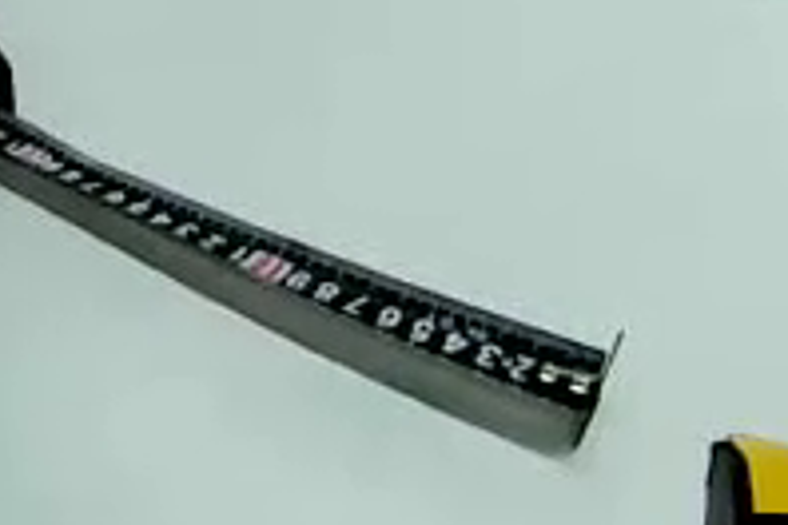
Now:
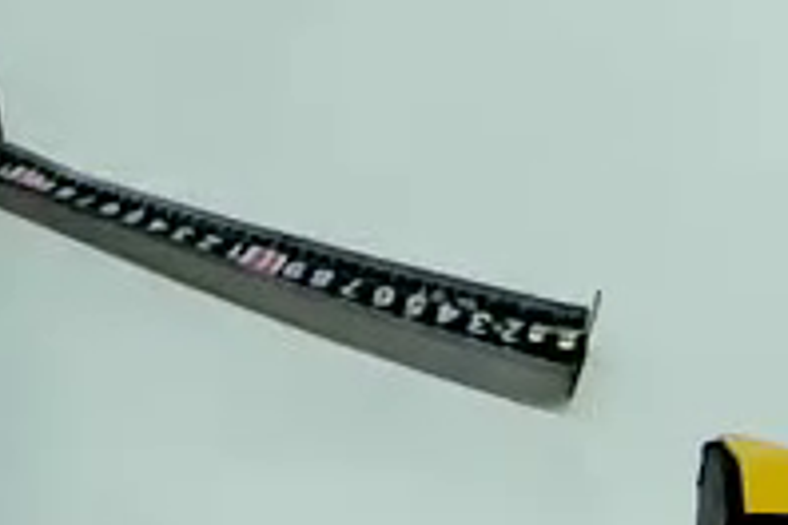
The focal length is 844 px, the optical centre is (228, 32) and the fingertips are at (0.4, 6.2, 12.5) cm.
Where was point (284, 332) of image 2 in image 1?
[284, 344]
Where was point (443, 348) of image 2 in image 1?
[448, 378]
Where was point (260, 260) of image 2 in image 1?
[264, 266]
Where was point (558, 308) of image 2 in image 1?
[574, 348]
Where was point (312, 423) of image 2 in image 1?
[300, 444]
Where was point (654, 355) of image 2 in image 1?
[671, 407]
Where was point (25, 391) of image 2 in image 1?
[6, 380]
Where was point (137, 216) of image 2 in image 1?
[142, 207]
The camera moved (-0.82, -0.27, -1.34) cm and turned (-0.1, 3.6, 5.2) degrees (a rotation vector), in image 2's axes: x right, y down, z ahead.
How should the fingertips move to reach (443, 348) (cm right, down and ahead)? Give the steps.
Match in image 1: (448, 378)
Lens distortion: too large to triangulate
Depth ≈ 22.1 cm
Right of the camera ≈ 6.1 cm
Down from the camera ≈ 8.9 cm
Offset = (right, down, depth) − fingertips = (6.1, 8.9, 22.1) − (0.4, 6.2, 12.5) = (5.7, 2.7, 9.6) cm
Between the fingers? no
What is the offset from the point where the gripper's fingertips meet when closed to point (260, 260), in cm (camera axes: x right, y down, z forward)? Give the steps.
Match in image 1: (264, 266)
Lens distortion: small
With the camera's turn undone = (264, 266) rotated by (0.1, -3.6, -5.2) degrees = (232, 262)
Parallax in x = 232 − 260 = -28 px
Pixels from centre = 232 − 228 = 4 px
Depth = (focal length × move right − pixels from centre × move ahead) / parallax = (844 × (-0.82) − 4 × (-1.34)) / (-28) = (-692.08 − (-5.36)) / (-28) = -686.72 / (-28) = 24.5 cm
Right of the camera ≈ 0.9 cm
Down from the camera ≈ 6.8 cm
Offset = (right, down, depth) − fingertips = (0.9, 6.8, 24.5) − (0.4, 6.2, 12.5) = (0.5, 0.6, 12.0) cm
Between the fingers? no
